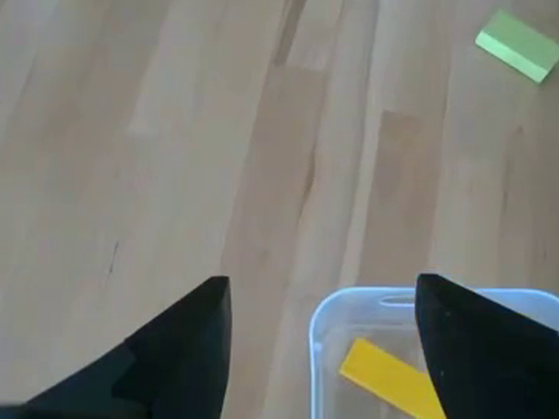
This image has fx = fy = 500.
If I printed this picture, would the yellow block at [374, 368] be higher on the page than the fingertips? No.
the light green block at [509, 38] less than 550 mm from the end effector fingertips Yes
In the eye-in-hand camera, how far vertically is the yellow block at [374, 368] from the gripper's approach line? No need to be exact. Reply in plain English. In the eye-in-hand camera, the up/down gap between the gripper's aim and the yellow block at [374, 368] is 138 mm down.
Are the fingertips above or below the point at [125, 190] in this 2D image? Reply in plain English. In the 2D image, the fingertips are below the point at [125, 190].
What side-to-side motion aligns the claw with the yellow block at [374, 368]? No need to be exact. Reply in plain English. The left/right displacement of the yellow block at [374, 368] relative to the tool tip is 49 mm to the right.
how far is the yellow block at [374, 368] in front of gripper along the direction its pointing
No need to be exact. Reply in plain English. The along-axis distance from the fingertips to the yellow block at [374, 368] works out to 161 mm.
